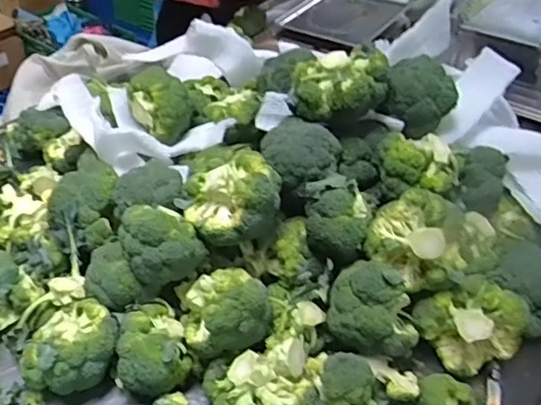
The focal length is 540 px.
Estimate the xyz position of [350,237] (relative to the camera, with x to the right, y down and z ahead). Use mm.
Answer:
(108, 50, 763)

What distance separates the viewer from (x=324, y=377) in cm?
70.4

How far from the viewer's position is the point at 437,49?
3.405 ft

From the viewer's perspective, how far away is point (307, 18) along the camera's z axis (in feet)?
5.58

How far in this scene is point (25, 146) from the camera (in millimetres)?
1091

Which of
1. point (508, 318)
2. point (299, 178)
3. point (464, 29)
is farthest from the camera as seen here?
point (464, 29)

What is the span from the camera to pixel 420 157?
786 mm

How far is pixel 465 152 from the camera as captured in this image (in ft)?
2.91

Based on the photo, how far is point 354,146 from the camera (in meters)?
0.88

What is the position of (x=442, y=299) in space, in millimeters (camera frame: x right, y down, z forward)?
(231, 134, 774)

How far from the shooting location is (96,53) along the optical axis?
1811 mm

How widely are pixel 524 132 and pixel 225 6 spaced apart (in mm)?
927

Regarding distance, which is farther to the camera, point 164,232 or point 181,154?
point 181,154

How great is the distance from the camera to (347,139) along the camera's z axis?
0.88 metres

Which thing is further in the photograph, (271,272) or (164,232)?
(271,272)

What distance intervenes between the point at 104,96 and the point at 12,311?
433 mm

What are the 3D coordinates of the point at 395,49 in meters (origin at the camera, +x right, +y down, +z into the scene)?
(0.232, -0.291, 1.088)

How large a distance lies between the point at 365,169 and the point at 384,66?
158 mm

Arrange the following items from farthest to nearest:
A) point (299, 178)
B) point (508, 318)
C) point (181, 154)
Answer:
point (181, 154), point (299, 178), point (508, 318)

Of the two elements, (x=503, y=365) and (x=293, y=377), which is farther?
(x=503, y=365)

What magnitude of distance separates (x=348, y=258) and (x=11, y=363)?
20.20 inches

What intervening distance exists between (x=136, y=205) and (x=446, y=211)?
1.364 ft

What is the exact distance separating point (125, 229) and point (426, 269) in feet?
1.36
